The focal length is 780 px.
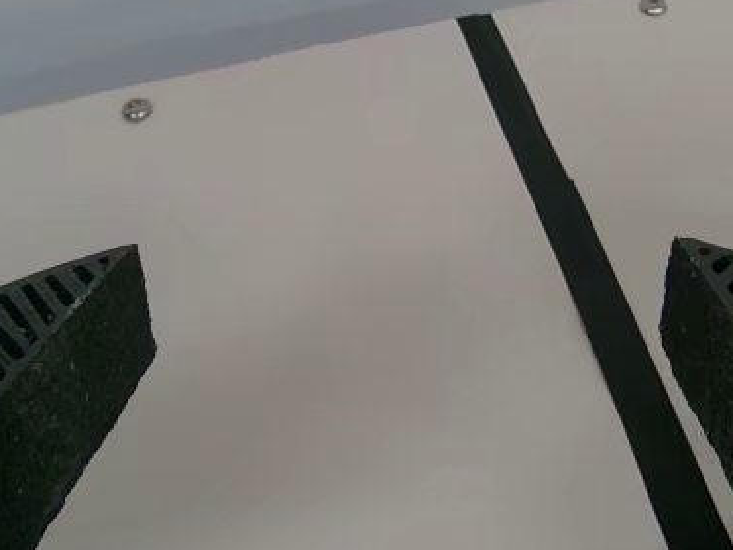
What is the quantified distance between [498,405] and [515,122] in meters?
0.137

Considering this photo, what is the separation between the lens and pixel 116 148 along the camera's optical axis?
366 millimetres

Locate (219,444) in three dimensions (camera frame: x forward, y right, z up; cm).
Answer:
(27.8, -5.1, -6.0)

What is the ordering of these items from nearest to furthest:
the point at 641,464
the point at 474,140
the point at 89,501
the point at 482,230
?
the point at 641,464 < the point at 89,501 < the point at 482,230 < the point at 474,140

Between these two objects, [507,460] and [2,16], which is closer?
[507,460]

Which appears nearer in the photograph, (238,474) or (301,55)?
(238,474)

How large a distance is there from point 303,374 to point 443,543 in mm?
80

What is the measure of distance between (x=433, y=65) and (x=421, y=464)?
197 mm

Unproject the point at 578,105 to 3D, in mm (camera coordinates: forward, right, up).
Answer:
(345, 97, 78)

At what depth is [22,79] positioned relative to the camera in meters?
0.433

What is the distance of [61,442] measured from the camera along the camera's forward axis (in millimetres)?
100

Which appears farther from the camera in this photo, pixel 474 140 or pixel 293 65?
pixel 293 65

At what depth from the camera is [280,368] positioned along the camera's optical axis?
29.2 cm

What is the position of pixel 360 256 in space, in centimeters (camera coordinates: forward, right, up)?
(31.4, -0.2, 0.7)

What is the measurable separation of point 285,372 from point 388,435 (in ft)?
0.152

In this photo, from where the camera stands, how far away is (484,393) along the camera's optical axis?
274 mm

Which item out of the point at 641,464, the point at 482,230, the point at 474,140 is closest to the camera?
the point at 641,464

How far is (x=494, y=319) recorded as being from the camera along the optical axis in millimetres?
290

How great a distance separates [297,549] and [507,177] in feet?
0.560

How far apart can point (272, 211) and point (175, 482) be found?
0.386 ft

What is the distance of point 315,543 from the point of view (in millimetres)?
255

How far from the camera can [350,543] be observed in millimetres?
253

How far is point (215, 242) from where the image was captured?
1.075ft
